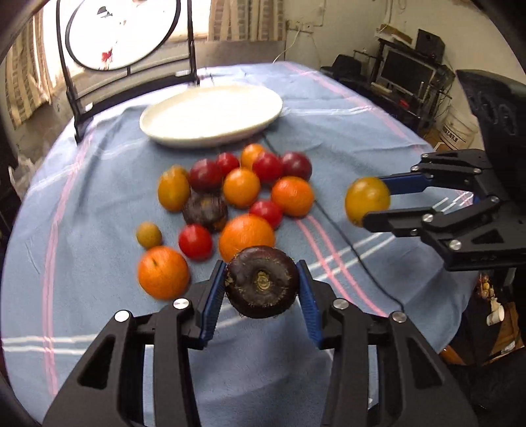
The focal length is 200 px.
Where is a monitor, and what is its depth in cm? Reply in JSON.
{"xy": [404, 71], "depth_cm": 86.9}
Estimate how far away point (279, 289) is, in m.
0.099
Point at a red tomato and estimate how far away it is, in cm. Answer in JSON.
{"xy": [196, 243], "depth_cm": 15.9}
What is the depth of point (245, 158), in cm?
22.8
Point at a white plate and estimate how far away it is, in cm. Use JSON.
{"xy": [212, 116], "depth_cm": 33.4}
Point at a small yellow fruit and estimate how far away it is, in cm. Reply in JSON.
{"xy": [148, 235], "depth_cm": 16.6}
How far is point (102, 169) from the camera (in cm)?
24.7
